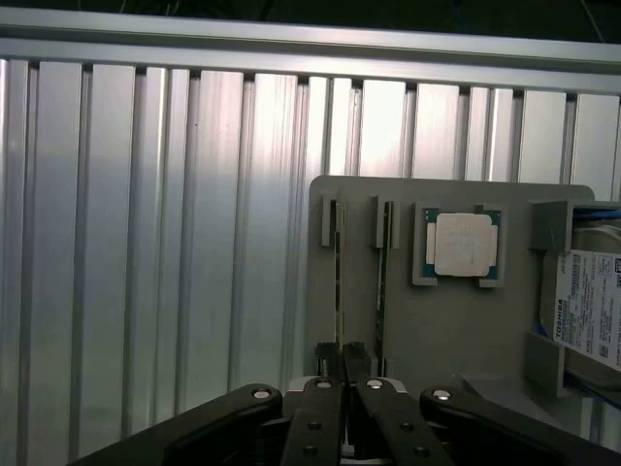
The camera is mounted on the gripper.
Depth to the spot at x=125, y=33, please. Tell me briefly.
It's 28 centimetres away.
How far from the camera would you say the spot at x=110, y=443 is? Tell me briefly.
29 centimetres or so.
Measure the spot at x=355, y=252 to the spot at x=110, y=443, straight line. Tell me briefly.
That's roughly 23 centimetres.
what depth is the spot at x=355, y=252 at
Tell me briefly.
27 centimetres, roughly.
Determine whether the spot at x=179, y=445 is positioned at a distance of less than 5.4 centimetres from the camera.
no
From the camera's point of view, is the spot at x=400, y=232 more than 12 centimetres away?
yes
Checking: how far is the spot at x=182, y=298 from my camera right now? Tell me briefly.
Maybe 28 centimetres.
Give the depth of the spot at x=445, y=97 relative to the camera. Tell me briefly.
28 centimetres or so.
